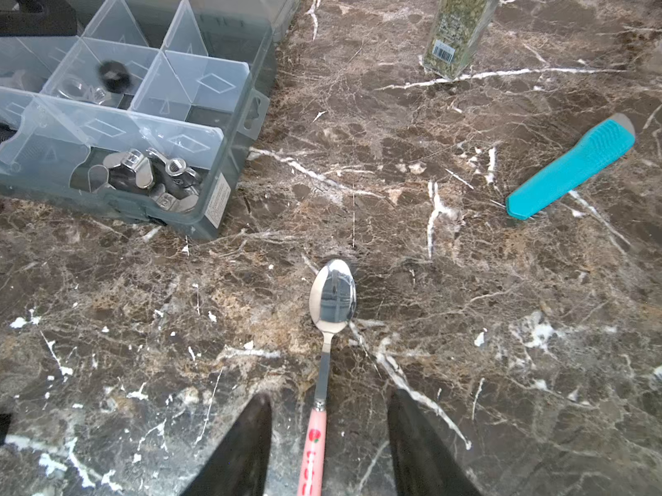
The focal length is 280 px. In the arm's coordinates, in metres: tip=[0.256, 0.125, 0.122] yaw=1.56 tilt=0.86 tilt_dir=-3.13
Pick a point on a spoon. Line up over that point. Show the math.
Spoon: at (332, 296)
Going straight down, the gripper lands at: (331, 386)
Error right in the picture ≈ 0.001 m
Error up in the picture ≈ 0.056 m
Picture right, in the arm's axes = (cos(yaw), sin(yaw)) = (cos(1.56), sin(1.56)) = (0.011, 1.000)
Picture up, in the arm's axes = (-sin(yaw), cos(yaw)) = (-1.000, 0.011)
Move = error right × picture right + error up × picture up = 0.001 × (0.011, 1.000) + 0.056 × (-1.000, 0.011) = (-0.056, 0.002) m
Target = tip + move = (0.256, 0.125) + (-0.056, 0.002) = (0.200, 0.127) m
Distance to move = √((-0.056)² + 0.002²) = 0.056 m
Lined up before the move (within 0.02 m)? 0.056 ≥ 0.02, so no
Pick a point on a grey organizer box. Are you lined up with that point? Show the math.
Grey organizer box: at (202, 81)
Going straight down, the gripper lands at: (331, 386)
Error right in the picture ≈ -0.116 m
Error up in the picture ≈ 0.235 m
Picture right, in the arm's axes = (cos(yaw), sin(yaw)) = (cos(1.56), sin(1.56)) = (0.011, 1.000)
Picture up, in the arm's axes = (-sin(yaw), cos(yaw)) = (-1.000, 0.011)
Move = error right × picture right + error up × picture up = -0.116 × (0.011, 1.000) + 0.235 × (-1.000, 0.011) = (-0.236, -0.113) m
Target = tip + move = (0.256, 0.125) + (-0.236, -0.113) = (0.020, 0.012) m
Distance to move = √((-0.236)² + (-0.113)²) = 0.262 m
Lined up (within 0.02 m)? 0.262 ≥ 0.02, so no
